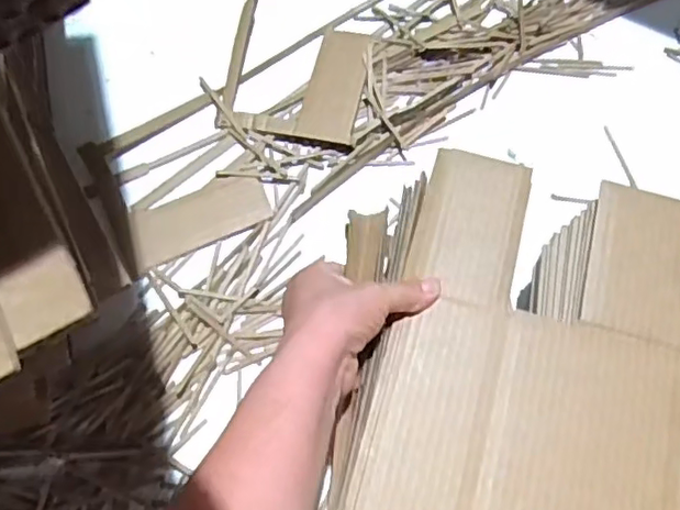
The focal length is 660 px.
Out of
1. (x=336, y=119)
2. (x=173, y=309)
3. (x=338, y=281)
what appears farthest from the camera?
(x=336, y=119)

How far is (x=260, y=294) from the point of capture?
0.551 m

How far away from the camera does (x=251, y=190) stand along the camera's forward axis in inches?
22.99

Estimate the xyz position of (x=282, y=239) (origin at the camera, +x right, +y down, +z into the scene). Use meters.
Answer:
(-0.049, -0.014, 0.569)

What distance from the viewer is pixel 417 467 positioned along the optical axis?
0.402m

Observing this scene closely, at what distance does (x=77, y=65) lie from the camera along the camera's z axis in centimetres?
63.0

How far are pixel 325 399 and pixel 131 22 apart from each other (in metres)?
0.471

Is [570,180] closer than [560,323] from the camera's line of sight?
No

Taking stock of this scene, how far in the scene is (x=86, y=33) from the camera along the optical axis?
65.1 cm

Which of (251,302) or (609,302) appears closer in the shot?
(609,302)

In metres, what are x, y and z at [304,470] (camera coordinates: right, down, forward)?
(-0.018, 0.111, 0.338)

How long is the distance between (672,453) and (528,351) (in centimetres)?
10.8

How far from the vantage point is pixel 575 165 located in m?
0.598

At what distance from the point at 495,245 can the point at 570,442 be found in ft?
0.460

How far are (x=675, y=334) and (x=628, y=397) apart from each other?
0.057 meters

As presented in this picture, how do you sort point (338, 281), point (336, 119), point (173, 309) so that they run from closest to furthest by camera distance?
1. point (338, 281)
2. point (173, 309)
3. point (336, 119)

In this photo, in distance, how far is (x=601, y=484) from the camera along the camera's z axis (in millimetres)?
402

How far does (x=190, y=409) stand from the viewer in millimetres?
520

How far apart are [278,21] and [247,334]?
332 mm

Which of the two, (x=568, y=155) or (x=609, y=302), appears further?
(x=568, y=155)

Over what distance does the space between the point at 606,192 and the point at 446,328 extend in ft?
0.530

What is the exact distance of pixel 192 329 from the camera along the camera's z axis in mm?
535

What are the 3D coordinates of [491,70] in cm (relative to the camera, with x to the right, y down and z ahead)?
(14.6, -17.7, 62.8)
